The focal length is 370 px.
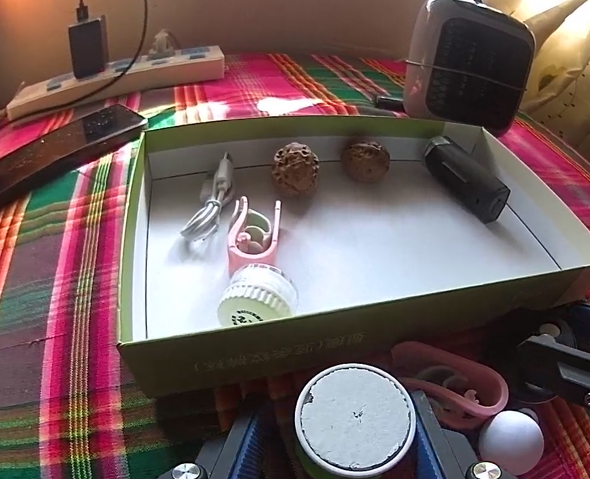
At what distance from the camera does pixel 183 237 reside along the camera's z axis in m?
0.180

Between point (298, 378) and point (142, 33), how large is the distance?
51.8cm

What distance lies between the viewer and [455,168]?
8.68 inches

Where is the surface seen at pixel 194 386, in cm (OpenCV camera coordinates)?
(-3.6, 5.0, 11.9)

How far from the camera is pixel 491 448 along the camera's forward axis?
0.097 metres

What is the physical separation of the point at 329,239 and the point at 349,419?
110 mm

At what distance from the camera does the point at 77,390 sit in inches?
4.66

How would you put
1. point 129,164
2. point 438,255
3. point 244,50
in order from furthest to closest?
point 244,50, point 129,164, point 438,255

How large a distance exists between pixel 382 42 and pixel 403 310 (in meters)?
0.546

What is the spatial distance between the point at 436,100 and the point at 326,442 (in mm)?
298

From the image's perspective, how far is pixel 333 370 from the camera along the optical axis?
0.101m

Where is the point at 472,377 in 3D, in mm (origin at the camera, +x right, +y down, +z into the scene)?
(67, 50, 120)

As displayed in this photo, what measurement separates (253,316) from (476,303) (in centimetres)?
8.6

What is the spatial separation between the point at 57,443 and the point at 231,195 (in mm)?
151

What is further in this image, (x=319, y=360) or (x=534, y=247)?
(x=534, y=247)

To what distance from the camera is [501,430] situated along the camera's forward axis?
0.323ft

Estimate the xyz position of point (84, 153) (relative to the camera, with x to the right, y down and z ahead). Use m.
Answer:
(-0.154, -0.069, 0.236)

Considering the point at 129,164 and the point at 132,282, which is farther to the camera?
the point at 129,164

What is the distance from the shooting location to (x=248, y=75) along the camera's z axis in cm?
39.7

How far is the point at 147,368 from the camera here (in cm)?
10.4

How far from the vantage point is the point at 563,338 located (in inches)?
4.87

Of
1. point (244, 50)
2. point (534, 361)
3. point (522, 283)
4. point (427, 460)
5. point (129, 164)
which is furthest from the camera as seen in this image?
point (244, 50)

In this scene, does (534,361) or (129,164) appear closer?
(534,361)
